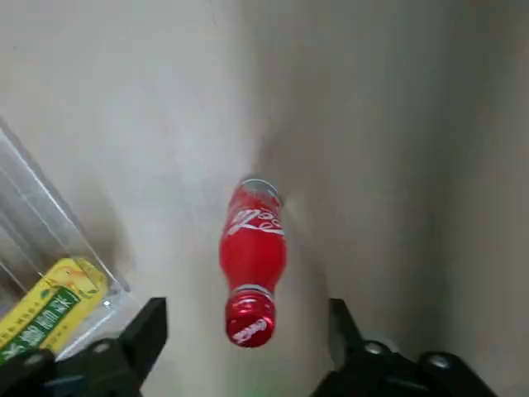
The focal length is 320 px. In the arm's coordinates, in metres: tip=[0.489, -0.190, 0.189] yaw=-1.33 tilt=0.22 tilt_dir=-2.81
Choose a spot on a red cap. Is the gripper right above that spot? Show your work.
Red cap: at (250, 318)
Where the gripper would land: (253, 238)
Offset right in the picture ≈ 0.000 m
Offset up in the picture ≈ -0.018 m
Picture right, in the arm's axes = (cos(yaw), sin(yaw)) = (cos(-1.33), sin(-1.33)) = (0.238, -0.971)
Picture up, in the arm's axes = (-sin(yaw), cos(yaw)) = (0.971, 0.238)
Move = offset right × picture right + offset up × picture up = 0.000 × (0.238, -0.971) + (-0.018) × (0.971, 0.238) = (-0.017, -0.004) m
New position = tip + move = (0.489, -0.190) + (-0.017, -0.004) = (0.472, -0.194) m
Distance to move = √((-0.017)² + (-0.004)²) = 0.017 m
Lined up (within 0.02 m)? 0.017 < 0.02, so yes
